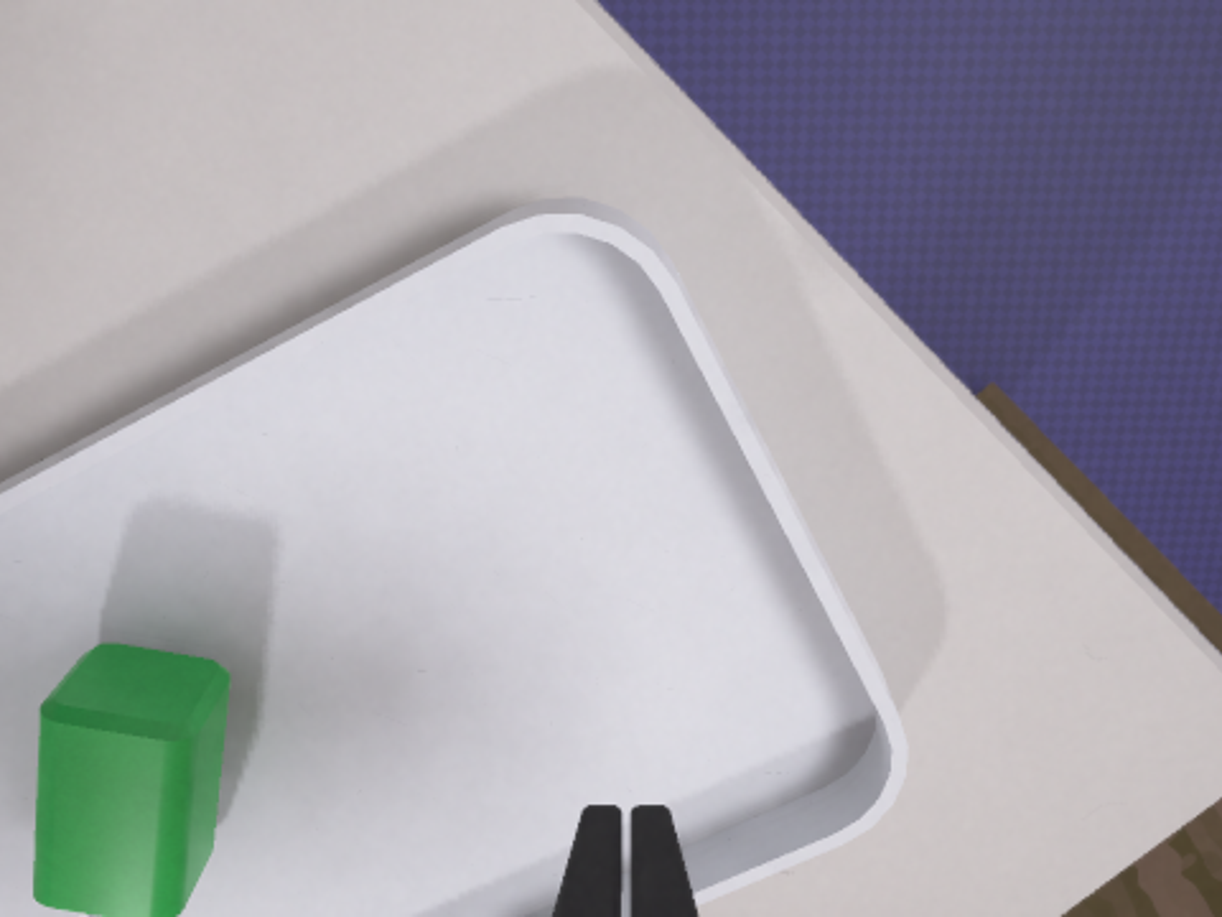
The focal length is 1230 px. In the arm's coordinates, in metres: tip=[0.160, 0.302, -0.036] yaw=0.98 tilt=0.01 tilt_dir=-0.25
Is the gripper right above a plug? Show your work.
Plug: pixel (128, 780)
Going straight down, the gripper lands at: (626, 637)
Error right in the picture: about -0.084 m
Error up in the picture: about -0.014 m
Picture right, in the arm's axes = (cos(yaw), sin(yaw)) = (cos(0.98), sin(0.98)) = (0.557, 0.830)
Picture up, in the arm's axes = (-sin(yaw), cos(yaw)) = (-0.830, 0.557)
Move = error right * picture right + error up * picture up = -0.084 * (0.557, 0.830) + (-0.014) * (-0.830, 0.557) = (-0.035, -0.078) m
New position = tip + move = (0.160, 0.302) + (-0.035, -0.078) = (0.125, 0.224) m
Length of the move = sqrt((-0.035)^2 + (-0.078)^2) = 0.085 m
Lined up (within 0.02 m)? 0.085 >= 0.02, so no
